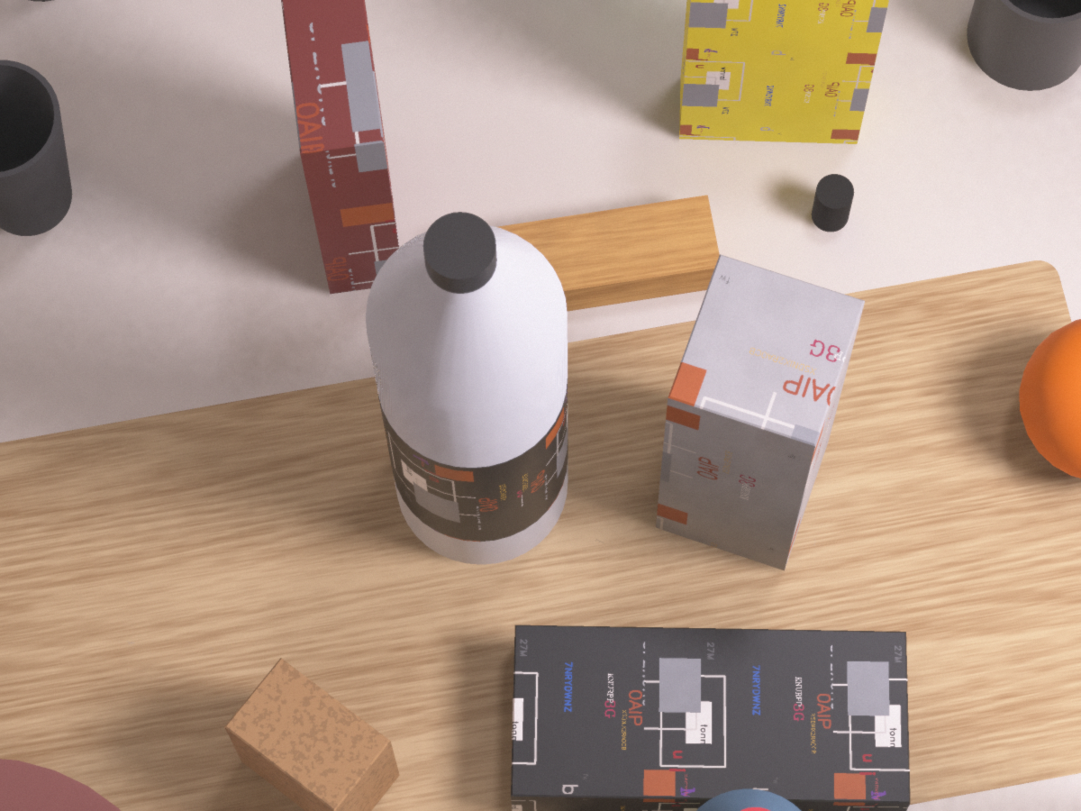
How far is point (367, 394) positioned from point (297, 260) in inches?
3.33

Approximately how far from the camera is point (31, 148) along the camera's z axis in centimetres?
150.8

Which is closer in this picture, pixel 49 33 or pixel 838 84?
pixel 838 84

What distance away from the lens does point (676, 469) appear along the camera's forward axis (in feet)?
4.438

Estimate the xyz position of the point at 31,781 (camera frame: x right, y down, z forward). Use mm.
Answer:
(-249, 184, 1393)

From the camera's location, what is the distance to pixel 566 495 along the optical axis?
1.451 meters

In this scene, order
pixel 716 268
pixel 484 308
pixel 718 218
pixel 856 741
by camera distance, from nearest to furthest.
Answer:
pixel 484 308 < pixel 716 268 < pixel 856 741 < pixel 718 218

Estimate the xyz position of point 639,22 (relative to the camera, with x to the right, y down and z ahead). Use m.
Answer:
(0.054, -0.209, 1.547)

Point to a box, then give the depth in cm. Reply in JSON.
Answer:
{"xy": [341, 138], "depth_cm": 133.1}

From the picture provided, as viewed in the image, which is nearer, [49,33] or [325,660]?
[325,660]

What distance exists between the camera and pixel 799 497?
1.328m

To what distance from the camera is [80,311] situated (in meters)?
1.493

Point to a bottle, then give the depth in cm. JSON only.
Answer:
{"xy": [473, 387], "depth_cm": 121.6}

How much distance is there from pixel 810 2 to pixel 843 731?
1.156ft

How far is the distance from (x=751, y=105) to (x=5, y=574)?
453mm

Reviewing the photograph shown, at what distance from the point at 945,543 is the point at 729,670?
0.141 m

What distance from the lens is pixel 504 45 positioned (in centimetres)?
154.3

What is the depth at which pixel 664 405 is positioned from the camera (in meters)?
1.472

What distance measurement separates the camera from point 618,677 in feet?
4.545
